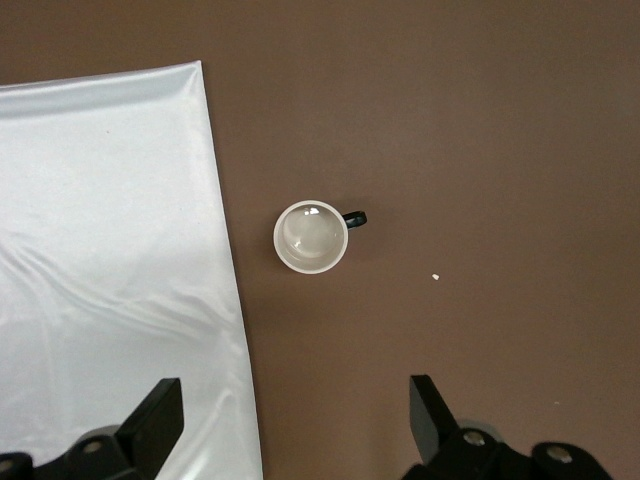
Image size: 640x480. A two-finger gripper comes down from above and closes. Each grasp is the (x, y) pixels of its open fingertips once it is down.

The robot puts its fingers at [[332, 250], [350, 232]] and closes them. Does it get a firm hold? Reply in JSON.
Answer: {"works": false, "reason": "too_narrow"}

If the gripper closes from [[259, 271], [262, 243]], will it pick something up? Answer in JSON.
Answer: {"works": false, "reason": "misses"}

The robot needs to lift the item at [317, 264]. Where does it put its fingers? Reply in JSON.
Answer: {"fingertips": [[308, 277], [314, 254]]}

